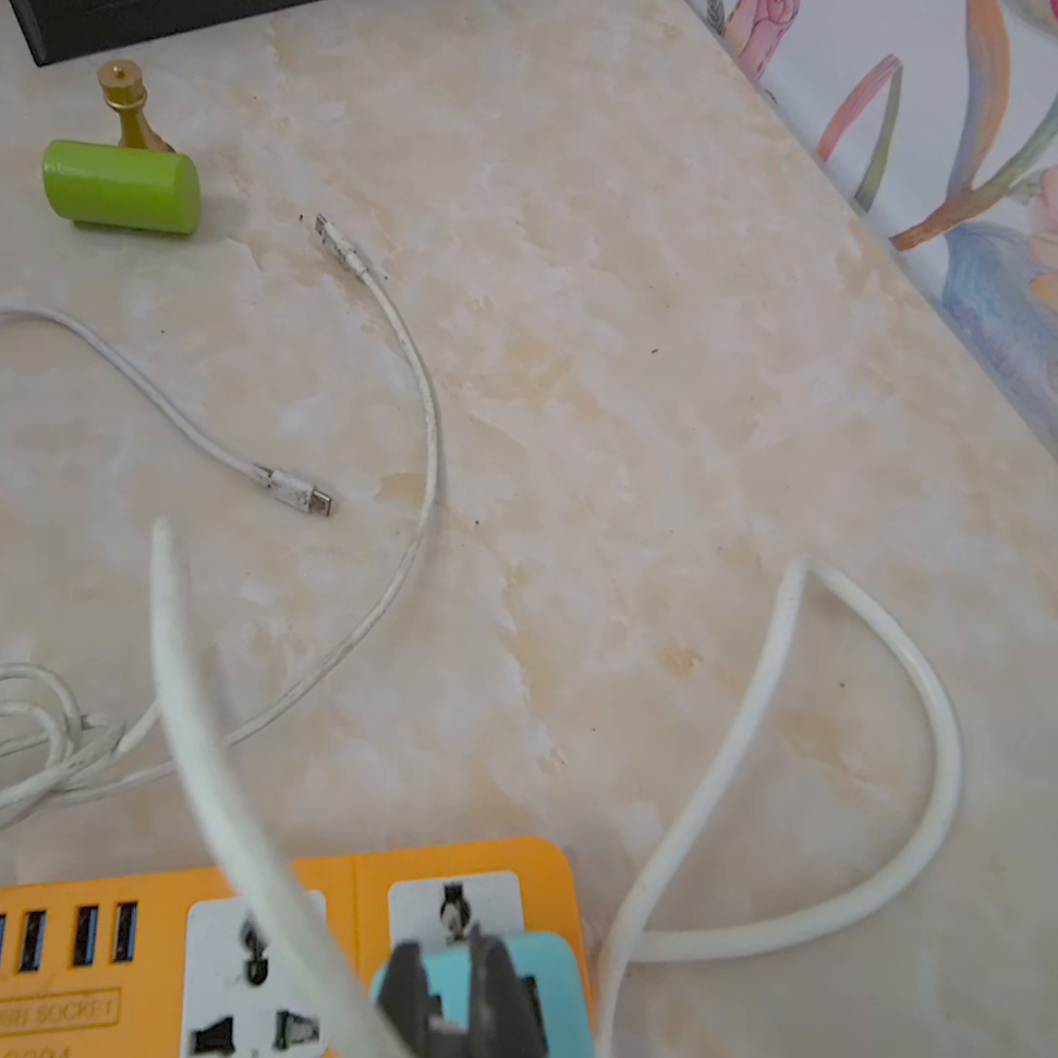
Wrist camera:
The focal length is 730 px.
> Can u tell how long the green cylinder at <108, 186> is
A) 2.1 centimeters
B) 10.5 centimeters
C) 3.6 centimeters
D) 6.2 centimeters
D
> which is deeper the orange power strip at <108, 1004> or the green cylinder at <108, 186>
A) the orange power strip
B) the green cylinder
B
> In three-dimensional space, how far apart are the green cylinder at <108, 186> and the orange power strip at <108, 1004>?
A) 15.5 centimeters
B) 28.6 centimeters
B
